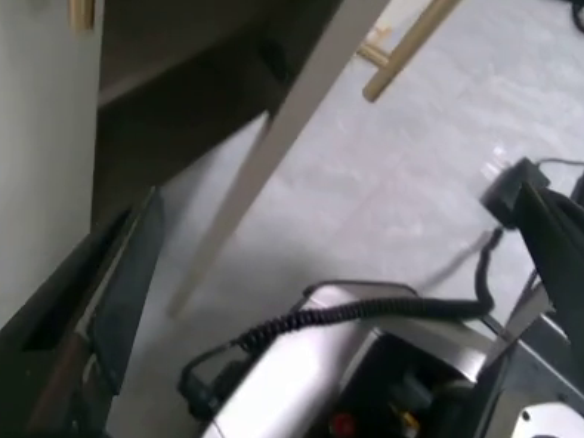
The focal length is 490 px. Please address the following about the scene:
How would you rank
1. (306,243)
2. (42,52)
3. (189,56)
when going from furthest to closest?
(306,243)
(189,56)
(42,52)

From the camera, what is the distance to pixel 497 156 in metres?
1.31

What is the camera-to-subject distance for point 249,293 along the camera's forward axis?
2.724 ft

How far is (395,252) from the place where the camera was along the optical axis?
3.302 feet

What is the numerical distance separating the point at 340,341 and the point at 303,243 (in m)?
0.35

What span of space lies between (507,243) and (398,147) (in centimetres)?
36.8

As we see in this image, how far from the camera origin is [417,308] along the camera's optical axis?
646 mm

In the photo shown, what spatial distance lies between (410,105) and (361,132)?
20.0 cm

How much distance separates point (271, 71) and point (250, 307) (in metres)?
0.41

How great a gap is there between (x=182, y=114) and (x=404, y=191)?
0.54 meters

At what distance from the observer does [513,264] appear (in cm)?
115.9

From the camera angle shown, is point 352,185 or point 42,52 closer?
point 42,52

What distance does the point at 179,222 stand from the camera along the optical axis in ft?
2.74

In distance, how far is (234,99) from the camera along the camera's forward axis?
2.702 feet

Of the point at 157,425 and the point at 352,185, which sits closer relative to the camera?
the point at 157,425

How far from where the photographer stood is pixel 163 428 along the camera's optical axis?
0.69 meters

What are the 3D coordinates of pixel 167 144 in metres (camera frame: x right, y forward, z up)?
(-0.187, 0.738, 0.113)

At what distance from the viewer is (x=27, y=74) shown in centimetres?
23.7

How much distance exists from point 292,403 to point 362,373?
0.10 m

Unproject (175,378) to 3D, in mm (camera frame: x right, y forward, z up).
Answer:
(-175, 727, -239)

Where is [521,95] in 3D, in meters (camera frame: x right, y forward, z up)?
(0.721, 1.482, 0.388)

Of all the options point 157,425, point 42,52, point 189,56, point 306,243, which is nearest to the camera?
point 42,52

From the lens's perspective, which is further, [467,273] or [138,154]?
[467,273]
